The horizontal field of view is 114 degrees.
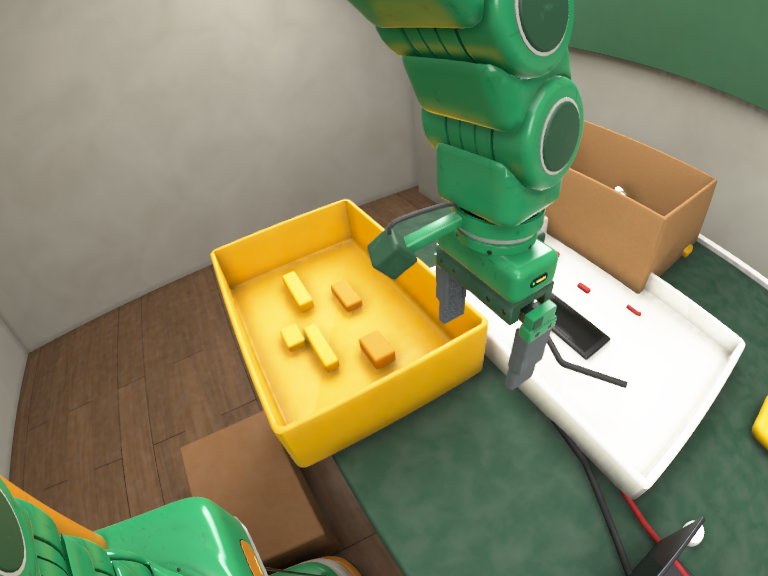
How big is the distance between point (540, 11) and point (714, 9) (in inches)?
49.57

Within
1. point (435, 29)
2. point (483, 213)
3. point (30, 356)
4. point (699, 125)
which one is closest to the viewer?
point (435, 29)

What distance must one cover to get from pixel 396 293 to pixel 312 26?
1881 millimetres

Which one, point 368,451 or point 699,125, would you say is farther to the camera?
point 699,125

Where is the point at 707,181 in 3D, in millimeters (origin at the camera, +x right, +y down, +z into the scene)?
(931, -307, 811)

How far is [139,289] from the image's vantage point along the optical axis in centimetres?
219.7

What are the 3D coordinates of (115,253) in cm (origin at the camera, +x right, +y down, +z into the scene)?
(-165.7, -21.3, 198.7)

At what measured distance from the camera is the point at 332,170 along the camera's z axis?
2493 mm

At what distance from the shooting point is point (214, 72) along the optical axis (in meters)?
1.758

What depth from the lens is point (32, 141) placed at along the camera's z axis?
1366 mm

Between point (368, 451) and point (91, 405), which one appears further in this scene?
point (91, 405)

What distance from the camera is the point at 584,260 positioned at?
0.893m

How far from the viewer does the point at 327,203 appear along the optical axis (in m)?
2.615

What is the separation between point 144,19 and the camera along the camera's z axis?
4.540 ft

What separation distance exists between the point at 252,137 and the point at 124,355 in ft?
4.832

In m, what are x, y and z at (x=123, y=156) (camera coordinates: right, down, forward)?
(-1.451, -0.733, 1.732)

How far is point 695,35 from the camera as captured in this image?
2.423ft

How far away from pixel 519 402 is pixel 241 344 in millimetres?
495

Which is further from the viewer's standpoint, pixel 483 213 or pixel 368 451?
pixel 368 451

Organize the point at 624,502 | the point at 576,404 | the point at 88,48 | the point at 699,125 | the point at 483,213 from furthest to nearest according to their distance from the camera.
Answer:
the point at 88,48 → the point at 699,125 → the point at 576,404 → the point at 624,502 → the point at 483,213

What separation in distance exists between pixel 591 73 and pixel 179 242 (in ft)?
7.842

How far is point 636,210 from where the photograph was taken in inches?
27.73

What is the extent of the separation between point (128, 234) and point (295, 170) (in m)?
1.136
